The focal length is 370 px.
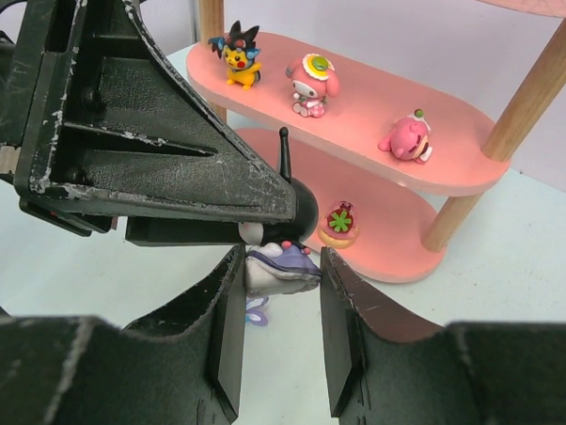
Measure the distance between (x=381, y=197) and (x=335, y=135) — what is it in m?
0.21

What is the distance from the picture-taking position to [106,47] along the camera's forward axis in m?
0.13

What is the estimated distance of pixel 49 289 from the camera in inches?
17.28

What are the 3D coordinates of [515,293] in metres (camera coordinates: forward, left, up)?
(0.493, -0.318, -0.111)

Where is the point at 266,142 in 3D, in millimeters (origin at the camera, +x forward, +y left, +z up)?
(610, 27, 116)

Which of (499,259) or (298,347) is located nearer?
(298,347)

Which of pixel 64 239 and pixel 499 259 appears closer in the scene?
pixel 64 239

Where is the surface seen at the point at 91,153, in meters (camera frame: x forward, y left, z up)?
(0.129, 0.067, 0.021)

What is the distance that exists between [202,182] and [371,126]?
0.970 ft

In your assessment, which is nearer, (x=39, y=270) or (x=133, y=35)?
(x=133, y=35)

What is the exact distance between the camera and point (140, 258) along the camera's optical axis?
47.9 cm

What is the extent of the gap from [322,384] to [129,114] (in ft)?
1.17

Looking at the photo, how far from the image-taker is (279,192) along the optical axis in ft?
0.43

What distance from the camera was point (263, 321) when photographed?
0.43 m

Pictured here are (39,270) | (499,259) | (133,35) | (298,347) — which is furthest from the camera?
(499,259)

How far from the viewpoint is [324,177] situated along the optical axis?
22.36 inches

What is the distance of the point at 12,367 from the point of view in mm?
32

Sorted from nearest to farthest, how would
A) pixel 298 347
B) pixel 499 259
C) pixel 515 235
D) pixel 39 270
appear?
1. pixel 298 347
2. pixel 39 270
3. pixel 499 259
4. pixel 515 235

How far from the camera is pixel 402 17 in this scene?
25.42 inches

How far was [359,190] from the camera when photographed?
1.822 feet

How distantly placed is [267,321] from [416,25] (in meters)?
0.56

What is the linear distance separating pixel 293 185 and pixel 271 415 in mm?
309

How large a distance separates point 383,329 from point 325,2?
0.78 meters
